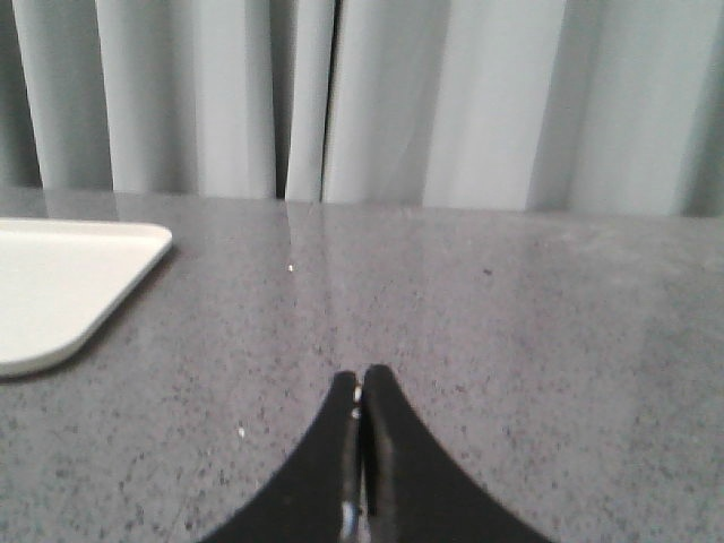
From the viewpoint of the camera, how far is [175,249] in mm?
477

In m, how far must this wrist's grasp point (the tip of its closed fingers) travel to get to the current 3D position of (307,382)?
0.189

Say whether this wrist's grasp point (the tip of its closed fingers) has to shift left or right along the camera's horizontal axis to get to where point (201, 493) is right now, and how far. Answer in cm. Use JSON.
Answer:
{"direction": "left", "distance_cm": 6.6}

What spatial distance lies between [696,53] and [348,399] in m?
0.626

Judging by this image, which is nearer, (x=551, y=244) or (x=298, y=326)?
(x=298, y=326)

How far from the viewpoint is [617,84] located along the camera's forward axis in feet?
1.934

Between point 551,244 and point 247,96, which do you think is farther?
point 247,96

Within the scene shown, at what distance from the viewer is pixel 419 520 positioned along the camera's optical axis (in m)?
0.064

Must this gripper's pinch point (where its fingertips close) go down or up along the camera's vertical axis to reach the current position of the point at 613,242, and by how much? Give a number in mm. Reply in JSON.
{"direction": "up", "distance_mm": 47}

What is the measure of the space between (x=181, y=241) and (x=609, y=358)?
357mm

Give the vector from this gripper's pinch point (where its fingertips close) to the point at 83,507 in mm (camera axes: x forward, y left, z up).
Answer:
(100, 109, -64)

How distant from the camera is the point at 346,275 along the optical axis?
43.9 centimetres

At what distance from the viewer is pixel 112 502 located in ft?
0.718

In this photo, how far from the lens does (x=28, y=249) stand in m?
0.460

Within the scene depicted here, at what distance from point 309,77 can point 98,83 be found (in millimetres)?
238

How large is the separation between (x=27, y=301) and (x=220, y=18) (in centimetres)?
34.3

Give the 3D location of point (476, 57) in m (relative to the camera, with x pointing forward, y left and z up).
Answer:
(0.578, -0.122, 0.208)

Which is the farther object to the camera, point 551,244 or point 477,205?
point 477,205

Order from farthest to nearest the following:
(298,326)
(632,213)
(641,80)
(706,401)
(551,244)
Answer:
(632,213)
(641,80)
(551,244)
(298,326)
(706,401)

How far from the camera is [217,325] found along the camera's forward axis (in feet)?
1.167

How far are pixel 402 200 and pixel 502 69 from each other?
0.176 meters

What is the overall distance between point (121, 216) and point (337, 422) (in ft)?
1.742

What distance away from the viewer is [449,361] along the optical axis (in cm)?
32.6

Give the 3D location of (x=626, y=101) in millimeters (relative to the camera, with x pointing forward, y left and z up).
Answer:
(594, -283, 166)

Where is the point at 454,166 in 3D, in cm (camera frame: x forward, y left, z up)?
(62.9, -10.8, 10.3)

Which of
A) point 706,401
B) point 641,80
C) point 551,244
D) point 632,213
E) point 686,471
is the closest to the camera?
point 686,471

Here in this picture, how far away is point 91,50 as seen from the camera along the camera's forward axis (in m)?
0.606
